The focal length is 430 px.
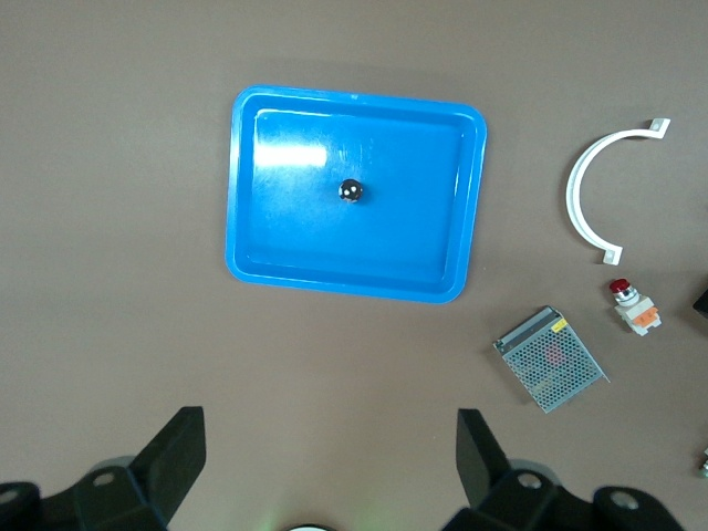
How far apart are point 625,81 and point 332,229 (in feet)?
1.432

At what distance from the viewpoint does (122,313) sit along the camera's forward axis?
25.37 inches

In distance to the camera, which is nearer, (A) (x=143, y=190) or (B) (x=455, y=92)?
(B) (x=455, y=92)

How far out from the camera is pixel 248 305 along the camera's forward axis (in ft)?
2.083

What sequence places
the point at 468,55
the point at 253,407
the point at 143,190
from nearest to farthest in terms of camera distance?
1. the point at 468,55
2. the point at 143,190
3. the point at 253,407

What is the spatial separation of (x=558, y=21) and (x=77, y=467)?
976 millimetres

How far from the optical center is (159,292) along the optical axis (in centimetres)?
63.7

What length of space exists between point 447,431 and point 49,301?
25.19 inches

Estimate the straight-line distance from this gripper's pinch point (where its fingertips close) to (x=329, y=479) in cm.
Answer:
58.5

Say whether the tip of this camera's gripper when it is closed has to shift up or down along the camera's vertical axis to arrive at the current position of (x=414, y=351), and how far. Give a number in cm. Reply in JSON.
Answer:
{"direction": "down", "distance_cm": 5.8}

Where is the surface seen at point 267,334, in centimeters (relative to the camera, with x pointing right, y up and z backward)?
(-13.5, -9.6, -64.2)

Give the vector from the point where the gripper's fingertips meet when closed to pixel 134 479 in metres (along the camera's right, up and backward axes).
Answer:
(-0.045, 0.010, 0.058)

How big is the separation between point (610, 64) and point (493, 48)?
0.505 ft

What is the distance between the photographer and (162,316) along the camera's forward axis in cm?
64.3

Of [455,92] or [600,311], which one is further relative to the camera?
[600,311]

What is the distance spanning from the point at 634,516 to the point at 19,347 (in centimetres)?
82.0

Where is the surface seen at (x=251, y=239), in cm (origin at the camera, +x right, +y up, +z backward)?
(-15.2, 4.4, -61.5)

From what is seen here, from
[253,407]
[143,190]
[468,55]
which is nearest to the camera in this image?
[468,55]

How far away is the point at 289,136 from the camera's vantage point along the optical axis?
58.9cm

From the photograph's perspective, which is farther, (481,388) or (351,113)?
(481,388)

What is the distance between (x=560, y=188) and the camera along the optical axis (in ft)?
1.931

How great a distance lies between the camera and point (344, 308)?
2.066ft

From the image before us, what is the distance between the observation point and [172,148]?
0.599 metres

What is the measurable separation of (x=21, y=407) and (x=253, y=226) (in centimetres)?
48.5

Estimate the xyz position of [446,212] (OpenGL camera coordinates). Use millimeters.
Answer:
(124, 80, -599)

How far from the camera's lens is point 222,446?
678 millimetres

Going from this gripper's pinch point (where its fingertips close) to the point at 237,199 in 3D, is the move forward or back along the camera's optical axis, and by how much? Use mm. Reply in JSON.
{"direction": "forward", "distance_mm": 419}
